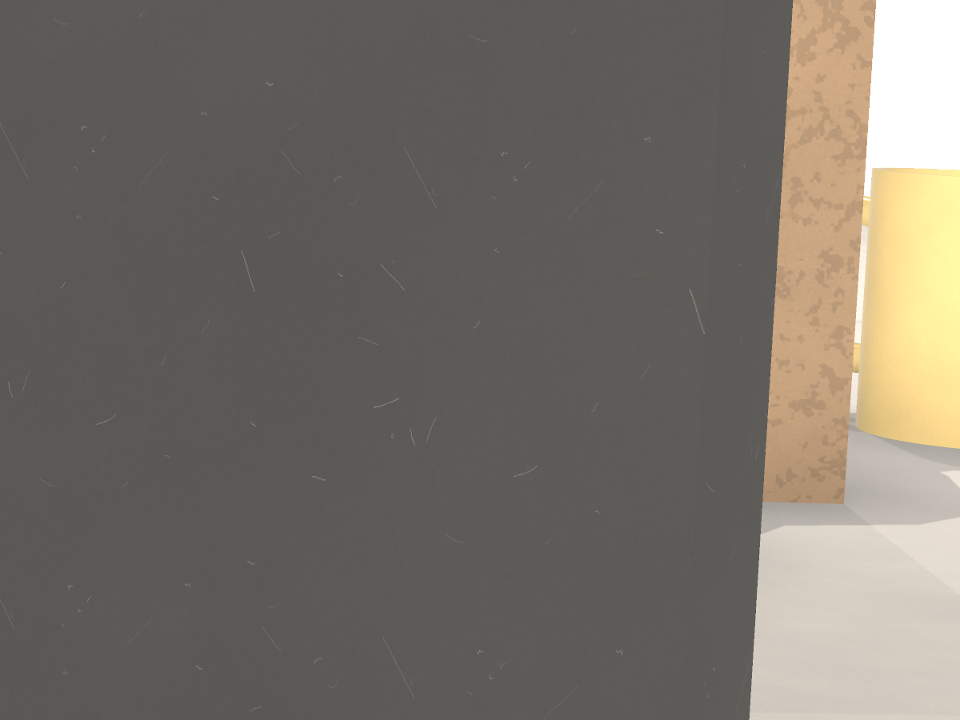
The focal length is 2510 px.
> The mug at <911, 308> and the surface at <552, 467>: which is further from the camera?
the mug at <911, 308>
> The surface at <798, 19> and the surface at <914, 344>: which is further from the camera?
the surface at <914, 344>
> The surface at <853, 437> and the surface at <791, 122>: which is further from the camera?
the surface at <853, 437>
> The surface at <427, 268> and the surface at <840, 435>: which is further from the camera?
the surface at <840, 435>
